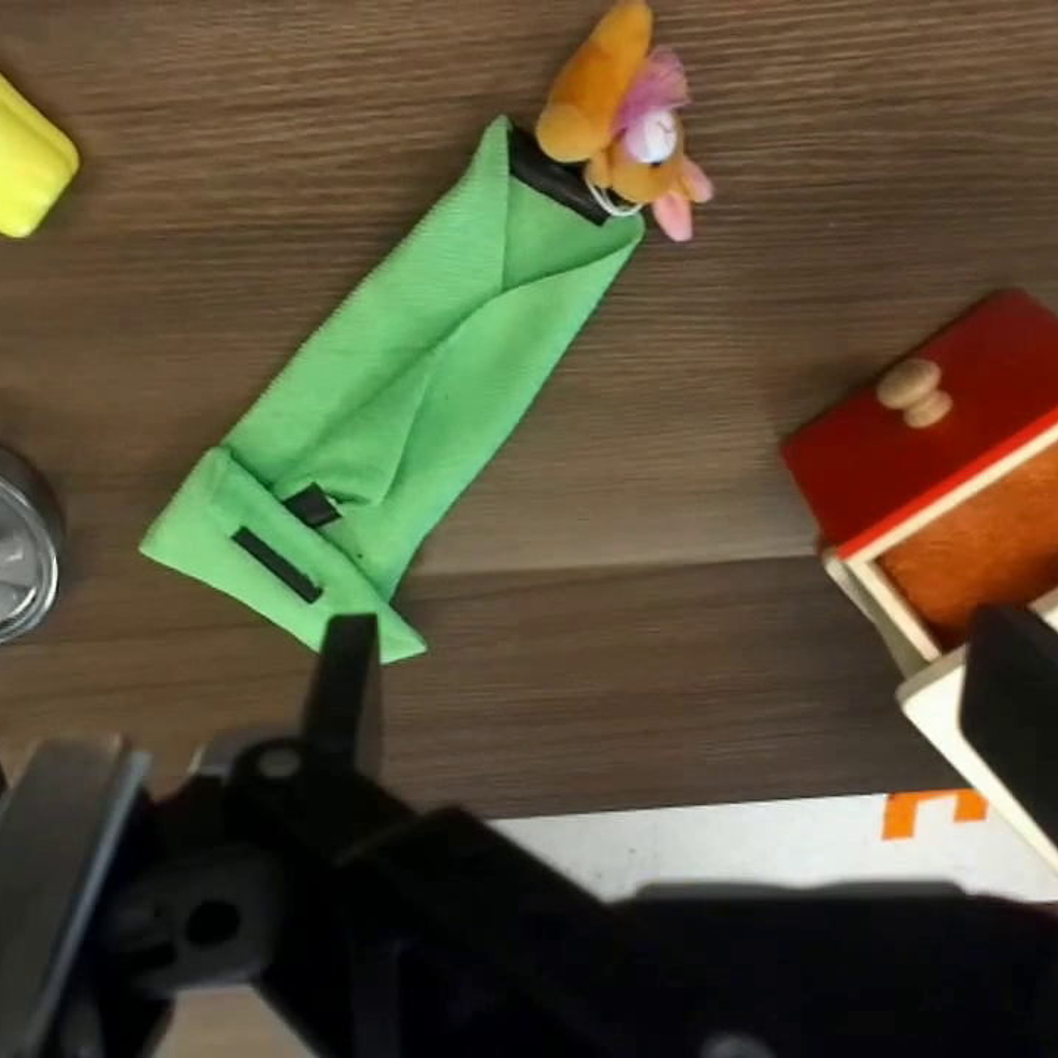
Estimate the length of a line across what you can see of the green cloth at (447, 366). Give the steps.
Actual span ≈ 22.1 cm
Opposite edges: (266, 616), (563, 208)
Apparent span = √((563 − 266)² + (616 − 208)²) = 505 px
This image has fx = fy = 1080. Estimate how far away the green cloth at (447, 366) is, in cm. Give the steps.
Distance from the camera = focal length × actual span ÷ apparent span = 1080 × 22.1 ÷ 505 = 47.3 cm
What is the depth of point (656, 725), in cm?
57.0
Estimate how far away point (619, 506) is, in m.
0.495
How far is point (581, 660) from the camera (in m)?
0.544
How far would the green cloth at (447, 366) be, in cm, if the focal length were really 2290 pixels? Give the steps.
Distance from the camera = focal length × actual span ÷ apparent span = 2290 × 22.1 ÷ 505 = 100.2 cm
